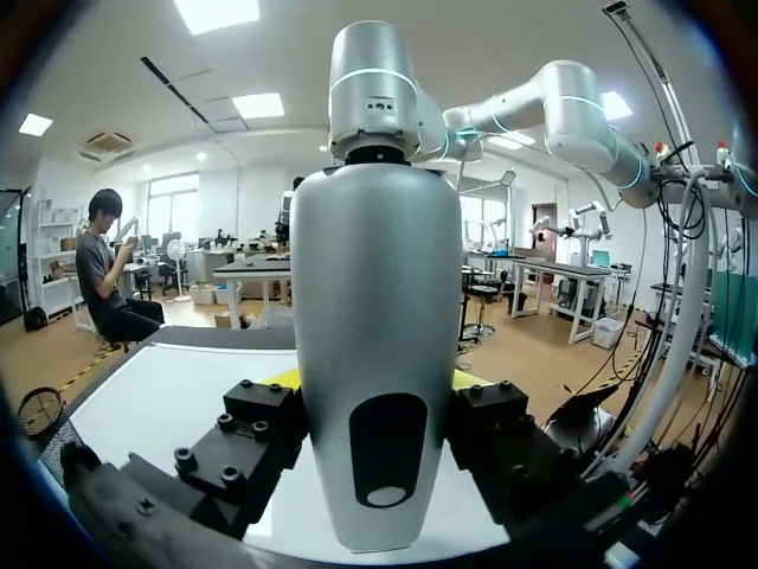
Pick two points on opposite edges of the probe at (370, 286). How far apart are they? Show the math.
Actual size ≈ 5.4 cm
Opposite edges: (293, 286), (461, 286)
Size in pixels = 461 − 293 = 168 px
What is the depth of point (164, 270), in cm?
325.1
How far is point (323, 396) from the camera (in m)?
0.07
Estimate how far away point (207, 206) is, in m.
4.24
